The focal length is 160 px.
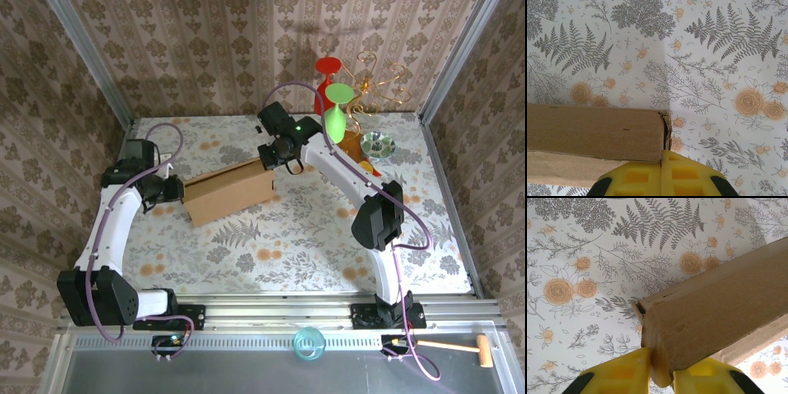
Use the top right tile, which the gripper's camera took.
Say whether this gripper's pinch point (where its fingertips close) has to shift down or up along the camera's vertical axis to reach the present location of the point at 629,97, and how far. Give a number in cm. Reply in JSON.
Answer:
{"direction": "up", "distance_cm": 3.6}

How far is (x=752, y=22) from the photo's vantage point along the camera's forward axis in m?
0.267

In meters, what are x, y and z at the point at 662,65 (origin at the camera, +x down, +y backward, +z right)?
(-0.057, -0.277, 0.007)

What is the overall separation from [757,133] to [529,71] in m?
0.423

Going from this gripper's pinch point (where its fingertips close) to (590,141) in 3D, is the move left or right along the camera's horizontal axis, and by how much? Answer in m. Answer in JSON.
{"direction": "left", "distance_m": 0.037}

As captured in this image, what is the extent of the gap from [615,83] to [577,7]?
0.166 meters

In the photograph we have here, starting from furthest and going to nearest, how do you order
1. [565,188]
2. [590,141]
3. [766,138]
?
[565,188] → [766,138] → [590,141]

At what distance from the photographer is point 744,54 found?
26.5 cm

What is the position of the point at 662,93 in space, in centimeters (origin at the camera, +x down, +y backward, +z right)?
(-0.8, -27.4, 0.6)

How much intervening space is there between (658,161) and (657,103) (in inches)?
7.86

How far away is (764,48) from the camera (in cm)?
26.3

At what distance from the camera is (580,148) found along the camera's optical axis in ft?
0.262

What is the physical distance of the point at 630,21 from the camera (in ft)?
0.942

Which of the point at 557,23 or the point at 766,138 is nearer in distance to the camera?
the point at 766,138

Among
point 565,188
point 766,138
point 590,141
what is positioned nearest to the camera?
point 590,141

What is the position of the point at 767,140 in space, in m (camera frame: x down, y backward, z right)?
(0.069, -0.254, 0.176)

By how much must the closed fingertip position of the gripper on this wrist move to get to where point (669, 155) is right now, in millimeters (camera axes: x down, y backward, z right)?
(-6, 11, 4)

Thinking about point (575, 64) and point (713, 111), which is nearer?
point (713, 111)

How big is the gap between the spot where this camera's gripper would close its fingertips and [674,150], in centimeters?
18.3

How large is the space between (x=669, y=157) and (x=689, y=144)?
0.196 meters

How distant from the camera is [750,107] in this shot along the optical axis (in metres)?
0.260

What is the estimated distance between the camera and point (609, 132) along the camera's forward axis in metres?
0.090

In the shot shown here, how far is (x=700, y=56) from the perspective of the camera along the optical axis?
27.2 cm

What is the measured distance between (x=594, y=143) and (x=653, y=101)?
0.196 meters

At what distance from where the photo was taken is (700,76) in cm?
27.0

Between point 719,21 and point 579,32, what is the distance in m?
0.255
